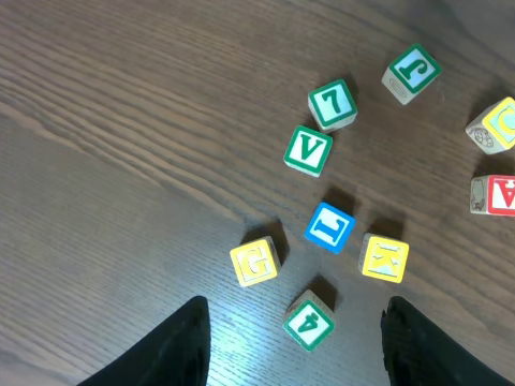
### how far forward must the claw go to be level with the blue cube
~15.3 cm

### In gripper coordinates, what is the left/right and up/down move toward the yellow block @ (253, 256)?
left: 3.0 cm / down: 8.8 cm

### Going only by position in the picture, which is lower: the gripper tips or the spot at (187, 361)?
the spot at (187, 361)

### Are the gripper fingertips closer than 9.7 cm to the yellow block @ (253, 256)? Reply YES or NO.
NO

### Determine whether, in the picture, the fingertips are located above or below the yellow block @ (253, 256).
below

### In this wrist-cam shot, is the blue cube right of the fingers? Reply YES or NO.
YES

